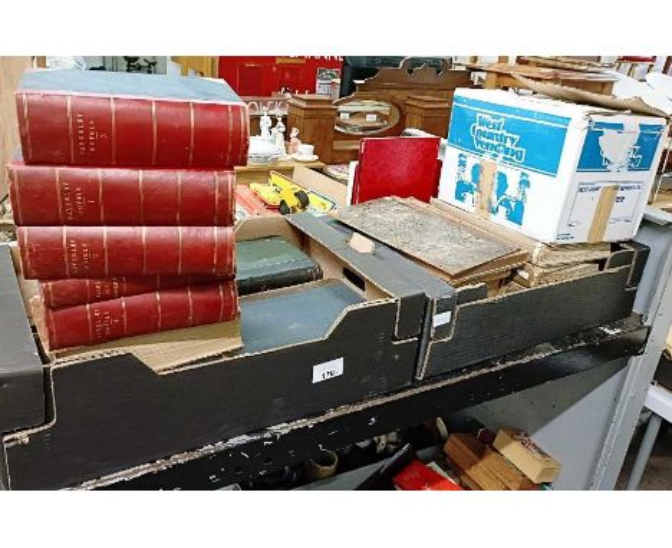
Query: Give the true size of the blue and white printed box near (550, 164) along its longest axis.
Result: 0.33 m
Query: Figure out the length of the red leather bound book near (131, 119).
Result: 0.27 m
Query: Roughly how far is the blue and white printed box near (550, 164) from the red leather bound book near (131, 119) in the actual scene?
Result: 0.67 m
